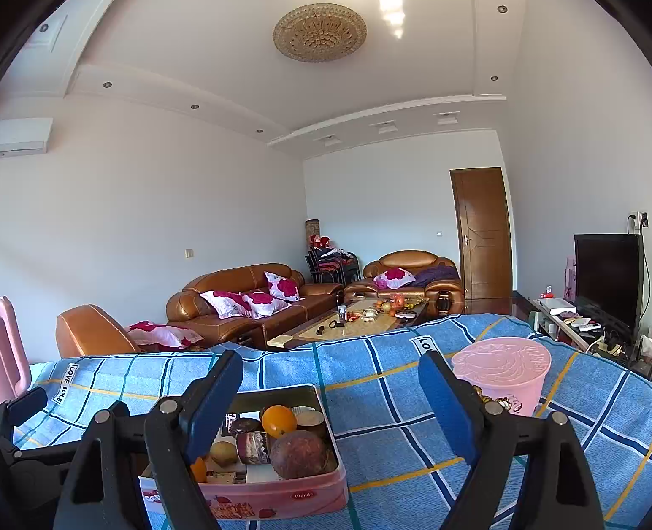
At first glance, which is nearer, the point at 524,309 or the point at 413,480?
the point at 413,480

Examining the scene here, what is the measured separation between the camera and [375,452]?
20.4cm

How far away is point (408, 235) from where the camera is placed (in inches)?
159.01

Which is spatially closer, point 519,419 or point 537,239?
point 519,419

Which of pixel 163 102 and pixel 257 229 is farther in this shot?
pixel 257 229

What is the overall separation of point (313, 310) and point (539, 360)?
277.3 cm

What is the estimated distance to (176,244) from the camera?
7.958 feet

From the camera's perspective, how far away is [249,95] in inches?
98.38

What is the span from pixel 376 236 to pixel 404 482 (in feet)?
13.868

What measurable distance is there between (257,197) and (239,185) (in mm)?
378

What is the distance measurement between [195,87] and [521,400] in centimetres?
319.3

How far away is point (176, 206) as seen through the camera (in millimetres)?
2443

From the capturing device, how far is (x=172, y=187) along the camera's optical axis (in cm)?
239.5

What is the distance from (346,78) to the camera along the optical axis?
2.424m

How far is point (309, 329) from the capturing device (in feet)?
5.521

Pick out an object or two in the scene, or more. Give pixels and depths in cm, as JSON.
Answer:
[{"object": "cup", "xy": [501, 374], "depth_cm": 17.4}]

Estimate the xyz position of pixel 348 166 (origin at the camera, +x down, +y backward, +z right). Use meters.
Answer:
(-1.763, -4.415, 0.402)

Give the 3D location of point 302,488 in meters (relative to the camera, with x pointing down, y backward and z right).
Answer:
(0.154, -0.130, -0.017)
